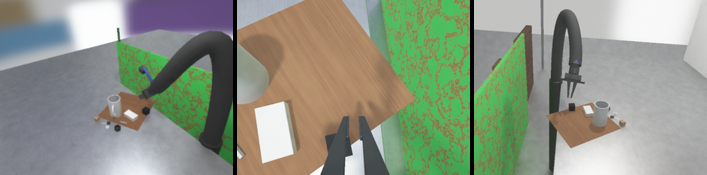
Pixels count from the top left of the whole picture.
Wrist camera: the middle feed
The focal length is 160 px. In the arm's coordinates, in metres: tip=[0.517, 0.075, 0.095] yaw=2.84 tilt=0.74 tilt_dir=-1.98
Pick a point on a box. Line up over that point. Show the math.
Box: pixel (275, 132)
Going straight down, the gripper lands at: (347, 122)
Offset right in the picture ~ -0.101 m
Offset up in the picture ~ -0.014 m
Picture right, in the arm's axes = (cos(yaw), sin(yaw)) = (cos(2.84), sin(2.84)) = (-0.955, 0.297)
Picture up, in the arm's axes = (-sin(yaw), cos(yaw)) = (-0.297, -0.955)
Move = offset right * picture right + offset up * picture up = -0.101 * (-0.955, 0.297) + (-0.014) * (-0.297, -0.955) = (0.101, -0.017) m
New position = tip + move = (0.517, 0.075) + (0.101, -0.017) = (0.618, 0.058) m
Length of the move = sqrt(0.101**2 + (-0.017)**2) = 0.102 m
Lined up before the move (within 0.02 m)? 0.102 >= 0.02, so no
